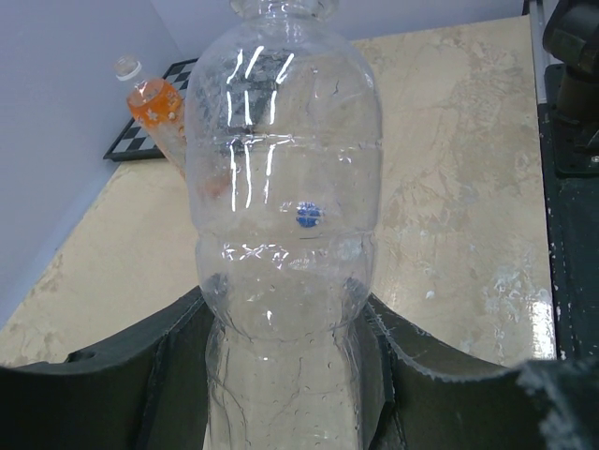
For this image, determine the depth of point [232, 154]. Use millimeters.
89

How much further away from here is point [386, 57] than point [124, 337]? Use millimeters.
558

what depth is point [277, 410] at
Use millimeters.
96

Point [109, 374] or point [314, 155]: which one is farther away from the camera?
point [314, 155]

